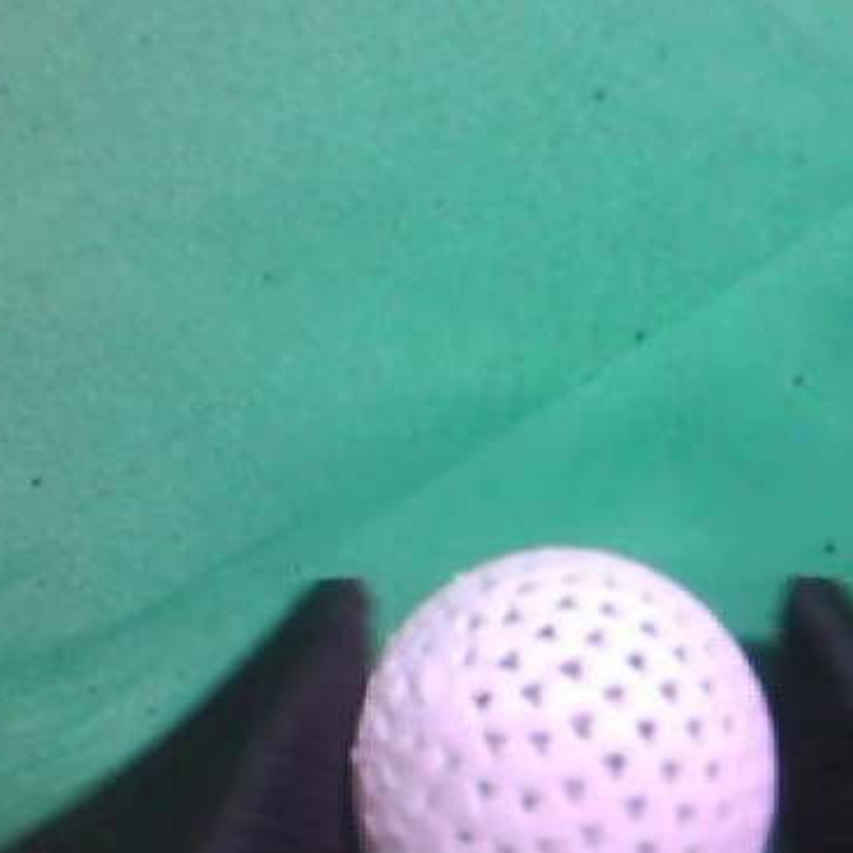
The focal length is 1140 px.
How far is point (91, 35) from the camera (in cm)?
13.7
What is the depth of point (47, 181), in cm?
13.6
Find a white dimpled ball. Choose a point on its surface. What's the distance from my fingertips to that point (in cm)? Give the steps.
Where the fingertips would meet: at (582, 668), depth ~ 12.0 cm
White dimpled ball: at (569, 754), depth ~ 9.4 cm
Ahead = object depth - fingertip depth = 9.4 - 12.0 = -2.6 cm
Right of the fingertips ~ -0.2 cm
Down from the fingertips ~ 0.0 cm
Distance = sqrt(ahead**2 + right**2 + down**2) = sqrt((-2.6)**2 + (-0.2)**2 + 0.0**2) = 2.6 cm
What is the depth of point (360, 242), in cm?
13.8
